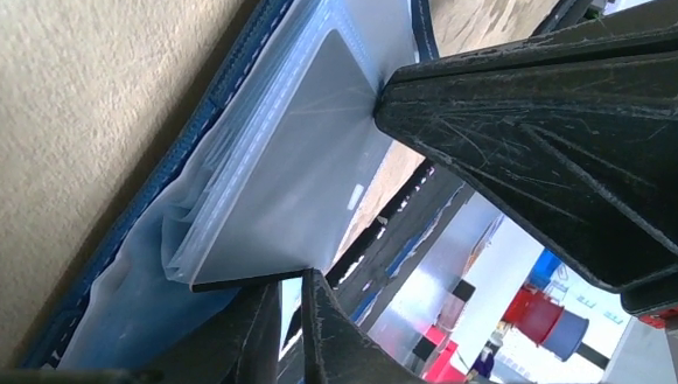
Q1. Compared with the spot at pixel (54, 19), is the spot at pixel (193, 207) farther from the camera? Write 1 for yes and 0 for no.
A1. 1

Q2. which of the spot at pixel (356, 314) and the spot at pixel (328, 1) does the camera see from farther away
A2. Looks like the spot at pixel (356, 314).

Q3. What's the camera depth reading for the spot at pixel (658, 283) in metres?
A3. 0.127 m.

